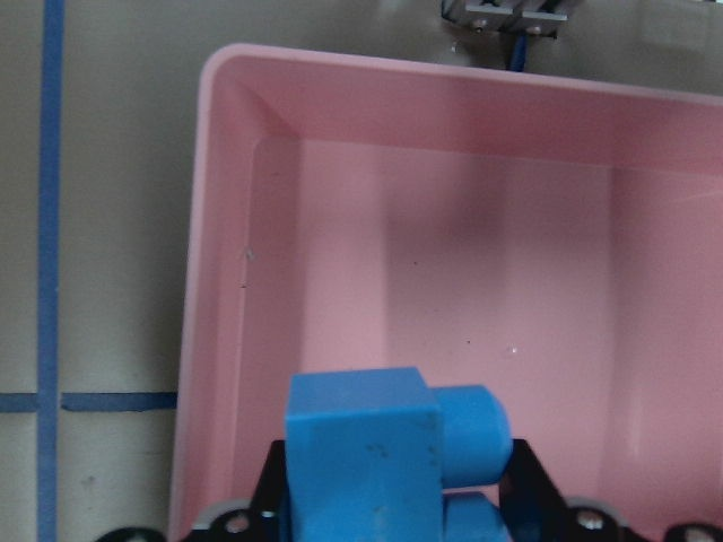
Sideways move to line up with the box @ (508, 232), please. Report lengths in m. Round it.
right: 0.07 m
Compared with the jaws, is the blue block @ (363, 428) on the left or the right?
left
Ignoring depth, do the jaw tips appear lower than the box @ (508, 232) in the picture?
yes
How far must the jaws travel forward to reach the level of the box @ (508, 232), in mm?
151 mm
